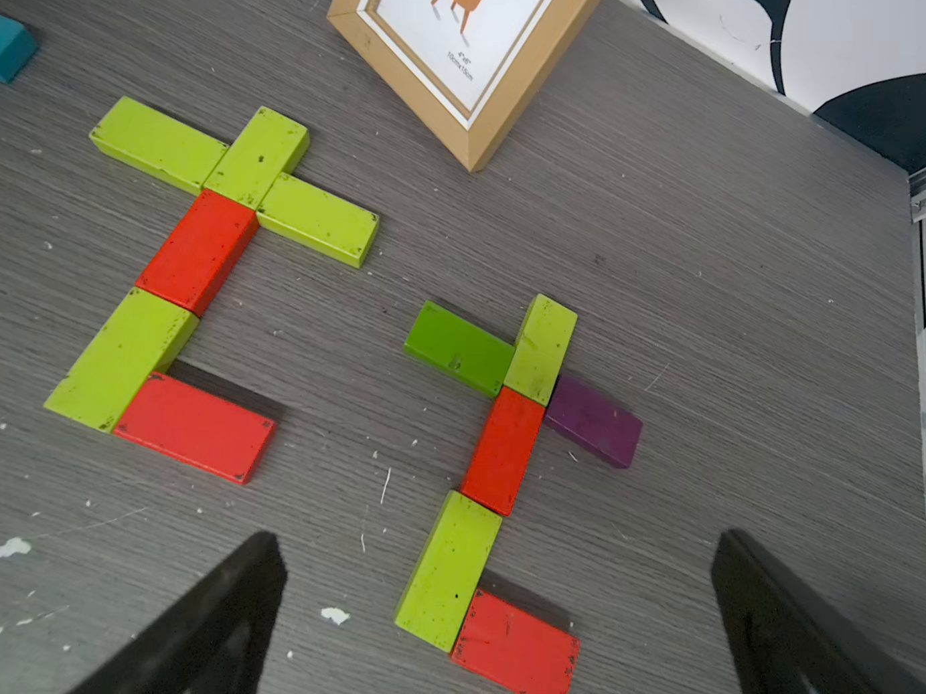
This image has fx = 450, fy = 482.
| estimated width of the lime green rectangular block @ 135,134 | 3.3cm |
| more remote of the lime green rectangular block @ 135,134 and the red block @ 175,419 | the lime green rectangular block |
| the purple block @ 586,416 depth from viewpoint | 26.5cm |
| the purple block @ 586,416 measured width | 3.0cm |
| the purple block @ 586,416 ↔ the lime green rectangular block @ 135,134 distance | 29.1cm |
